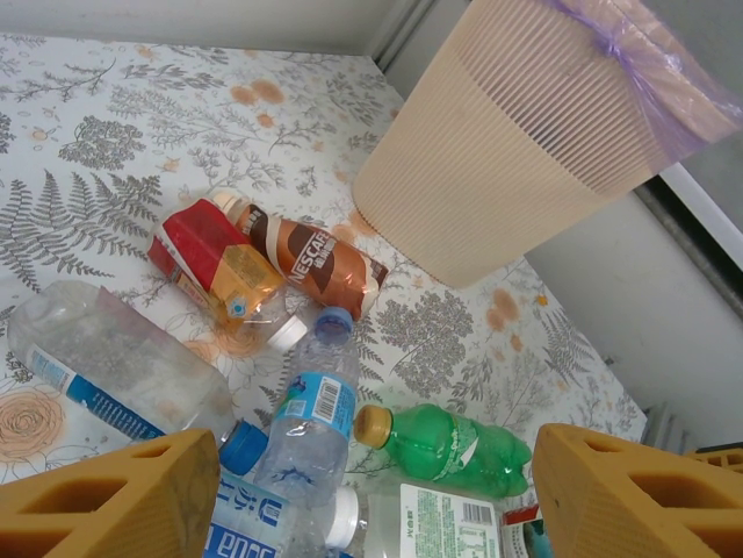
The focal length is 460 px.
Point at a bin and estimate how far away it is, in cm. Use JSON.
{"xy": [523, 152], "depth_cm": 37.9}
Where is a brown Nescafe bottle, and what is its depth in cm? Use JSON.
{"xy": [319, 265], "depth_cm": 38.3}
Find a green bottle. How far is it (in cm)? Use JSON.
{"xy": [459, 446], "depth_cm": 35.3}
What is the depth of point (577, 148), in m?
0.362
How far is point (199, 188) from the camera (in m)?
0.421
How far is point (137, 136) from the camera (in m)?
0.413
